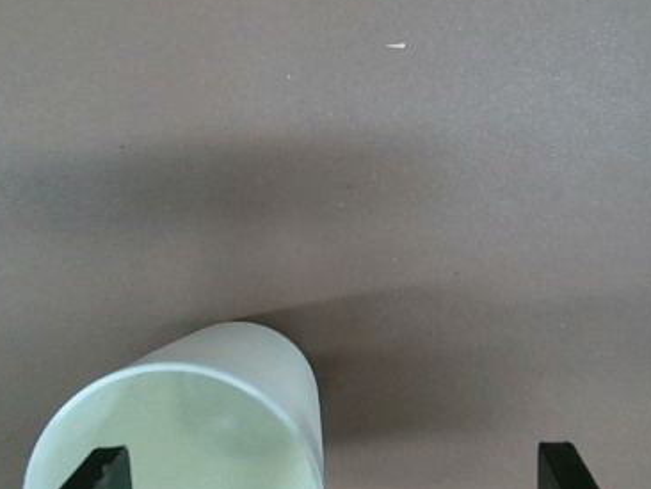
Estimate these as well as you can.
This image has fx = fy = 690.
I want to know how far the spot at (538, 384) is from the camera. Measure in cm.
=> Approximately 24.8 centimetres.
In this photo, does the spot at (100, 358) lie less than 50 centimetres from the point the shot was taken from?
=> Yes.
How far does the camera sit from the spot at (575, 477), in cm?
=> Approximately 12.9 centimetres.
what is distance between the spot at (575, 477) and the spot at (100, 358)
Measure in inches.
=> Approximately 7.3 inches.
